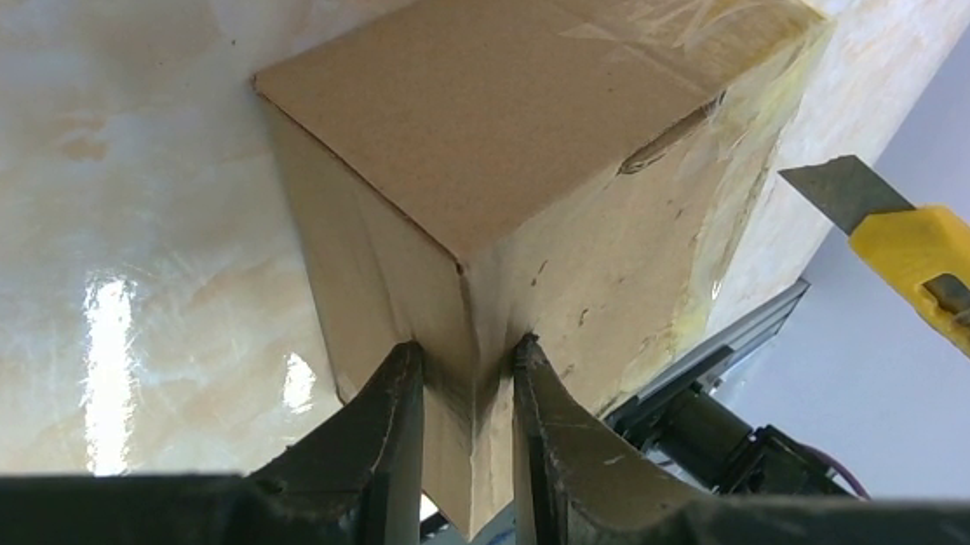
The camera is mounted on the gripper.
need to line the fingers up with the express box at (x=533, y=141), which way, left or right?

right

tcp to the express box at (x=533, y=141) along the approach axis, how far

0.010 m

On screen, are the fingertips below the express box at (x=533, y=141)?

yes

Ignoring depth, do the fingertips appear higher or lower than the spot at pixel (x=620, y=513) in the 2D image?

higher

